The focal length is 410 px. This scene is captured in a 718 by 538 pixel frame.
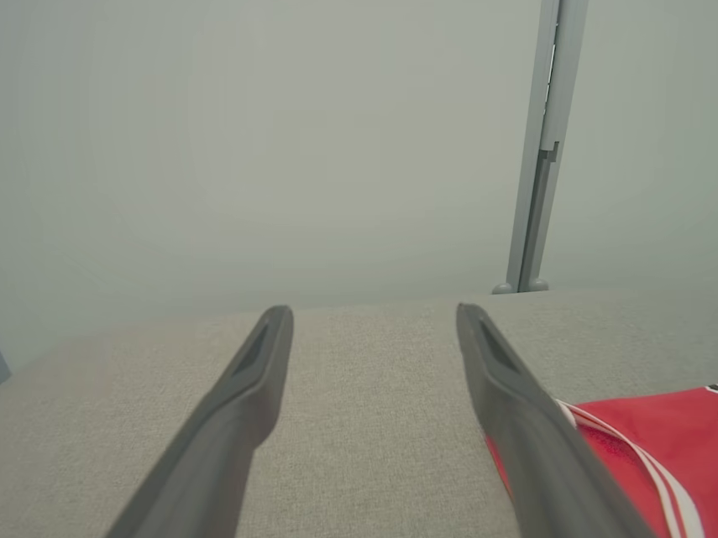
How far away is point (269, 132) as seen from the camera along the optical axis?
64.6 centimetres

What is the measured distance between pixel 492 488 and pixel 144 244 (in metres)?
0.654

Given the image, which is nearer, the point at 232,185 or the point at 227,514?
the point at 227,514

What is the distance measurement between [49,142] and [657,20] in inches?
37.34

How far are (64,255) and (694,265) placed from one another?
46.74 inches

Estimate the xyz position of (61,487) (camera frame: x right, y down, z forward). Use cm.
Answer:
(-19.3, 14.2, 26.3)

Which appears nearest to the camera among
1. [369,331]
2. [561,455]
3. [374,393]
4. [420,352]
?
[561,455]

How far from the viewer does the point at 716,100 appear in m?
0.674

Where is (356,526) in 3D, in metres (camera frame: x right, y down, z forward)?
(-0.001, 0.145, 0.222)

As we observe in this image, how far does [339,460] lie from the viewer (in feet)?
0.866

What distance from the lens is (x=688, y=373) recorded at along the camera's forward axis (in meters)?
0.317

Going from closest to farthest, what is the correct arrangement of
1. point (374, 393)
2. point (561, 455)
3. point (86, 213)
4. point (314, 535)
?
point (561, 455)
point (314, 535)
point (374, 393)
point (86, 213)

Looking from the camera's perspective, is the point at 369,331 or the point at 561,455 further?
the point at 369,331

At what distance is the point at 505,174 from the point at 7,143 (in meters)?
0.772

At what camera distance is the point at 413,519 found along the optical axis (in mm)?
223

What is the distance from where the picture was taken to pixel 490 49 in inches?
24.67

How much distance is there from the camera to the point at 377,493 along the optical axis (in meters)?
0.240

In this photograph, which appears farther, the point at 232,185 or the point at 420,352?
the point at 232,185

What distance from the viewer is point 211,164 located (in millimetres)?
656

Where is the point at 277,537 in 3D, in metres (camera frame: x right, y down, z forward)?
(-0.045, 0.148, 0.220)

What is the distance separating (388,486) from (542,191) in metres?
0.642

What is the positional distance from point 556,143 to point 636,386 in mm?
513

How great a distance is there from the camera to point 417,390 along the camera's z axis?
0.319m
